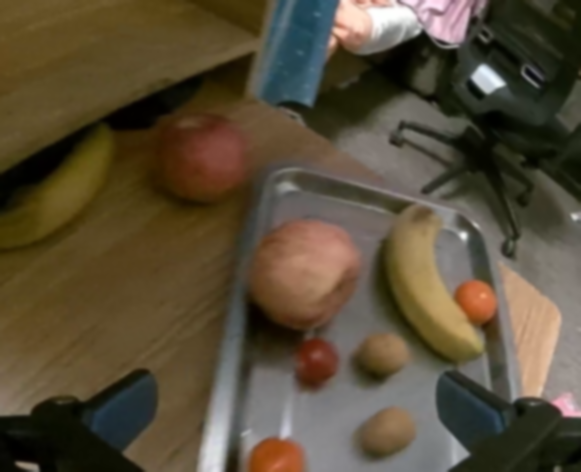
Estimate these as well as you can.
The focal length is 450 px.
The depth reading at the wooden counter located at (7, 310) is 9.1 inches.
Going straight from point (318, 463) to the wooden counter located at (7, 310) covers 7.9 inches.
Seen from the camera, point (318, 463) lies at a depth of 8.8 inches.
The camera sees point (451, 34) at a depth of 69.1 inches.
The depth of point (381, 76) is 82.4 inches.
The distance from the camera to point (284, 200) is 13.4 inches.
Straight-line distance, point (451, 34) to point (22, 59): 74.3 inches.
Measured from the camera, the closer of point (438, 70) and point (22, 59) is point (22, 59).
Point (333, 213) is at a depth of 13.7 inches.
